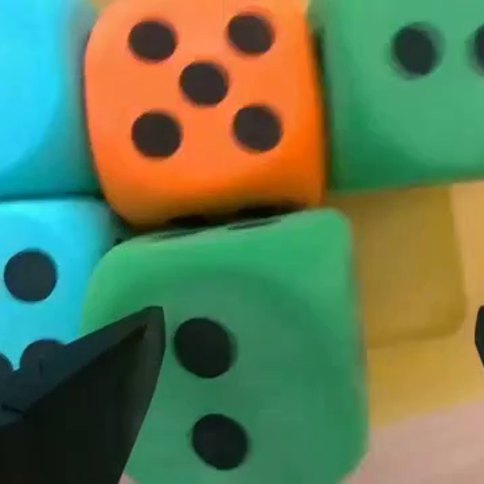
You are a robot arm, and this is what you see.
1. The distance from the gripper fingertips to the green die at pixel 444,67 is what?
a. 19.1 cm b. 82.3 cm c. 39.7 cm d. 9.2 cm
d. 9.2 cm
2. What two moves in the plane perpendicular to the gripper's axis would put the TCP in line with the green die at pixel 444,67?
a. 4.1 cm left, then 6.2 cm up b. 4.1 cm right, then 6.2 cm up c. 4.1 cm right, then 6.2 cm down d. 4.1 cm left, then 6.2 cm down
b. 4.1 cm right, then 6.2 cm up
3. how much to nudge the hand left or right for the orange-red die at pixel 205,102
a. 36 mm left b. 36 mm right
a. 36 mm left
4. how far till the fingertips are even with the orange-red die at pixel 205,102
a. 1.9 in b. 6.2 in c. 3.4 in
a. 1.9 in
